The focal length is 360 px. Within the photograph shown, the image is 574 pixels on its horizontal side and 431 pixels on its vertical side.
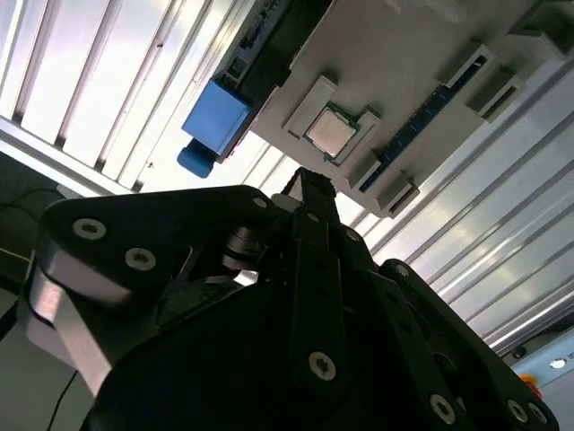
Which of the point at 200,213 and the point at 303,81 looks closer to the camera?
the point at 200,213

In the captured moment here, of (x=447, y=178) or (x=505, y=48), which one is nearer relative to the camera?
(x=505, y=48)

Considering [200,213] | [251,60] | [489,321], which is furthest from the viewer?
[489,321]

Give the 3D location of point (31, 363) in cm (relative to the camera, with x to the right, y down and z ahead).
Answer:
(-104.7, 62.0, 144.9)

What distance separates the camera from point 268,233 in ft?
0.376

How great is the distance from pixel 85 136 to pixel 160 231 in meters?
0.298

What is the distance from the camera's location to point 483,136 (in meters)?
0.315

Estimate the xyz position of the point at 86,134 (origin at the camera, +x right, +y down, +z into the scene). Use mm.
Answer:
(-185, -73, 327)

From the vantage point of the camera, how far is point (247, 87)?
0.494ft

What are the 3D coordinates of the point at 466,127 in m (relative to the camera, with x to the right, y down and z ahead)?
(0.156, -0.073, 0.303)

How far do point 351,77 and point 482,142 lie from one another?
0.450 ft

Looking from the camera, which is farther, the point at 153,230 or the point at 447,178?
the point at 447,178

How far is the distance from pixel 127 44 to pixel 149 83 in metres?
0.033

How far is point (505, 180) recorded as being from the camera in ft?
1.100

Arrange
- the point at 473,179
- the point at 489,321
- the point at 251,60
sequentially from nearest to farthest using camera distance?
the point at 251,60, the point at 473,179, the point at 489,321

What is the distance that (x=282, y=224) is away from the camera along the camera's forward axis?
11.9cm

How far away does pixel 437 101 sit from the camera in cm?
27.9

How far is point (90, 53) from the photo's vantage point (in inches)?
11.48

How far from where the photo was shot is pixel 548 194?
0.341 m

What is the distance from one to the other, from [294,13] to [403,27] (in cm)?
16.7

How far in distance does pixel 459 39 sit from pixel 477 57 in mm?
24

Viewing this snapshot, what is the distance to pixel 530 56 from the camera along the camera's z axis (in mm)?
271

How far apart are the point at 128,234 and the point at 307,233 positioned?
0.053 m
